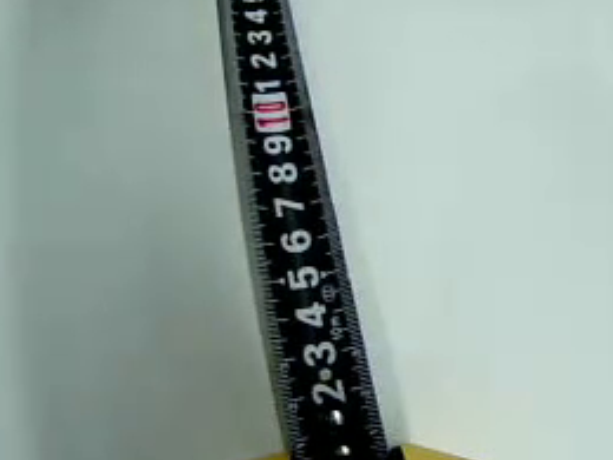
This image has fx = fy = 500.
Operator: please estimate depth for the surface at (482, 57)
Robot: From the lens, the surface at (482, 57) is about 15.5 centimetres away.
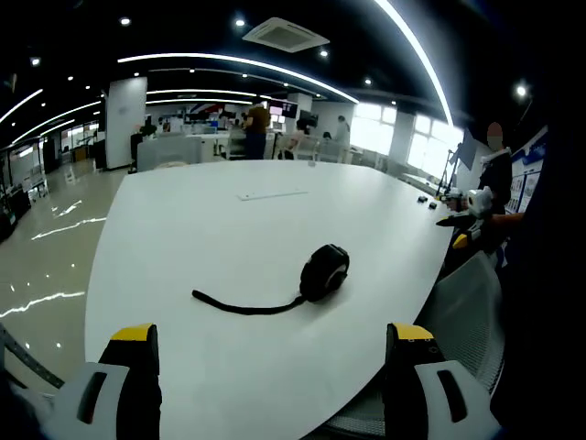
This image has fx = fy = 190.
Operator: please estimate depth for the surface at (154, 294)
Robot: From the lens, the surface at (154, 294) is about 26.1 centimetres away.
